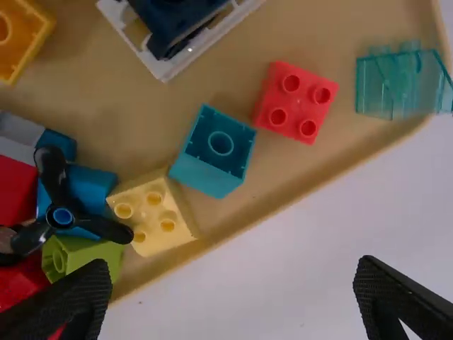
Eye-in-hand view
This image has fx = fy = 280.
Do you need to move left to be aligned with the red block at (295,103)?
no
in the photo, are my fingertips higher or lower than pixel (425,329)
higher
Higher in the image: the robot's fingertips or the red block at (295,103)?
the red block at (295,103)
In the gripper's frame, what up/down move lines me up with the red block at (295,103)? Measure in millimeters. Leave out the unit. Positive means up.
+44
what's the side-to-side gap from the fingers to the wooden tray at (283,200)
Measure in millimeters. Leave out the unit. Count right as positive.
+30
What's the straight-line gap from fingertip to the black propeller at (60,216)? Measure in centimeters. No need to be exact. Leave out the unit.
9
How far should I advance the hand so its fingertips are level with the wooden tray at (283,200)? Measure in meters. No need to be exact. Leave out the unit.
0.07
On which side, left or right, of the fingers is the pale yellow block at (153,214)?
left
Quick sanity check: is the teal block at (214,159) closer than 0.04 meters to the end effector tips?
no
